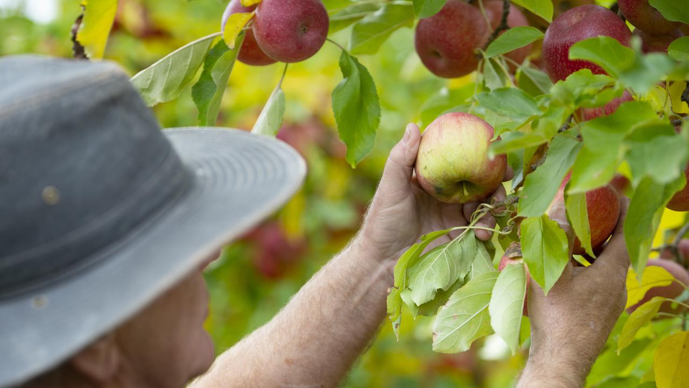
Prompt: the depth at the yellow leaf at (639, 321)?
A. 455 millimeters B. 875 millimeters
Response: B. 875 millimeters

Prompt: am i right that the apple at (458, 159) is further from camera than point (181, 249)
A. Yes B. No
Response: A. Yes

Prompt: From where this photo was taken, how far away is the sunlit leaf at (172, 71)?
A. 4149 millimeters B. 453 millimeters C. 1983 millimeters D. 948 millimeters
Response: D. 948 millimeters

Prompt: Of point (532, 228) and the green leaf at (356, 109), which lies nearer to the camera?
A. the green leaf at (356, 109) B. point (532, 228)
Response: B. point (532, 228)

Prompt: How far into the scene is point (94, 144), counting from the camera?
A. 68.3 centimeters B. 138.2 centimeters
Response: A. 68.3 centimeters

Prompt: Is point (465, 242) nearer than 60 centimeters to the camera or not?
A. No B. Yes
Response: A. No

